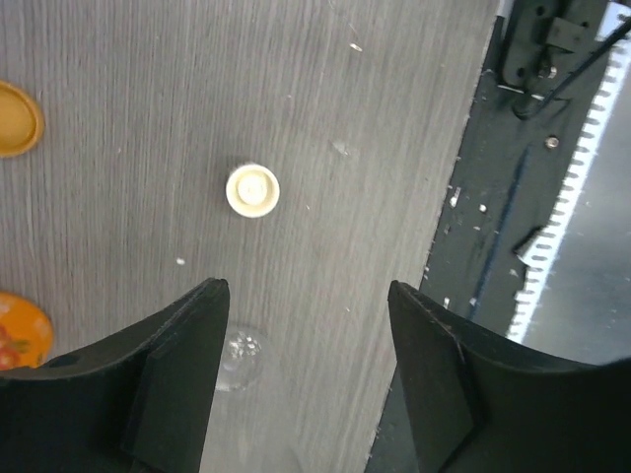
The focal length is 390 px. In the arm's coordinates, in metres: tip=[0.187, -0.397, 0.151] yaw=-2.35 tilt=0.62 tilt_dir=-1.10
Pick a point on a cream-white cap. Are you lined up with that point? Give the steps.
Cream-white cap: pixel (252, 189)
Spot straight below the gripper: (268, 212)
Error right in the image: about -0.012 m
Error up in the image: about 0.021 m
Image right, in the arm's axes = (cos(yaw), sin(yaw)) = (cos(-2.35), sin(-2.35)) = (-0.703, -0.711)
Image up, in the arm's axes = (-sin(yaw), cos(yaw)) = (0.711, -0.703)
Move = error right * image right + error up * image up = -0.012 * (-0.703, -0.711) + 0.021 * (0.711, -0.703) = (0.023, -0.006) m
New position = tip + move = (0.187, -0.397) + (0.023, -0.006) = (0.210, -0.403) m
Distance to move = sqrt(0.023^2 + (-0.006)^2) = 0.024 m
Lined up (within 0.02 m)? 0.024 >= 0.02, so no
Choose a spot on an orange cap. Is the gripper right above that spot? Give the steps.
Orange cap: pixel (21, 113)
Spot straight below the gripper: (268, 212)
Error right in the image: about -0.138 m
Error up in the image: about 0.066 m
Image right, in the arm's axes = (cos(yaw), sin(yaw)) = (cos(-2.35), sin(-2.35)) = (-0.703, -0.711)
Image up, in the arm's axes = (-sin(yaw), cos(yaw)) = (0.711, -0.703)
Move = error right * image right + error up * image up = -0.138 * (-0.703, -0.711) + 0.066 * (0.711, -0.703) = (0.144, 0.052) m
New position = tip + move = (0.187, -0.397) + (0.144, 0.052) = (0.331, -0.345) m
Distance to move = sqrt(0.144^2 + 0.052^2) = 0.153 m
Lined up (within 0.02 m)? 0.153 >= 0.02, so no
